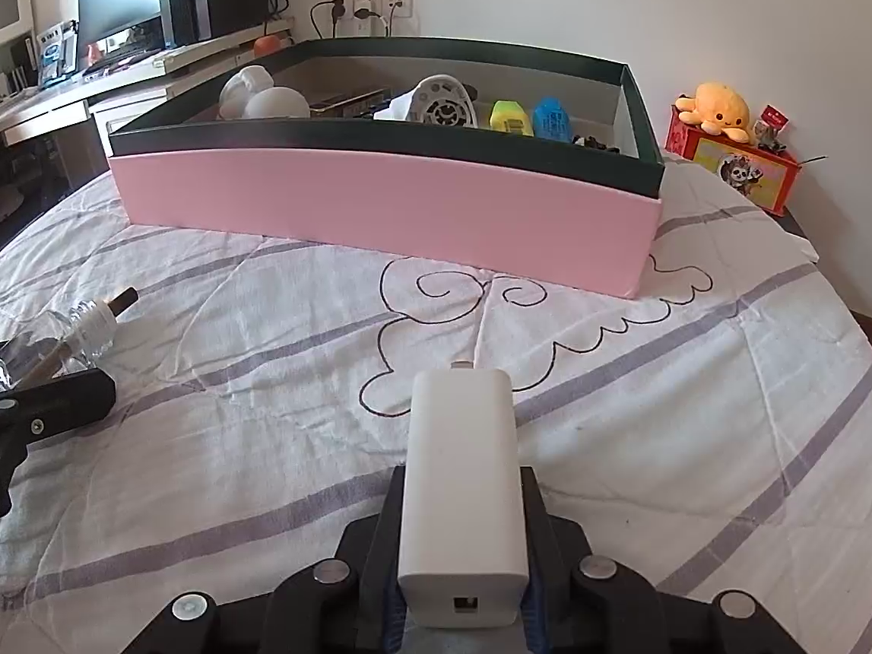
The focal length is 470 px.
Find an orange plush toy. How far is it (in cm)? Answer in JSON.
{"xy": [715, 108], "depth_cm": 85.1}
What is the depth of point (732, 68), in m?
0.902
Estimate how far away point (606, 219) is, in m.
0.161
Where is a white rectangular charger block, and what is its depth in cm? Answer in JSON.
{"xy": [461, 571], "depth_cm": 7.4}
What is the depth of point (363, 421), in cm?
13.6
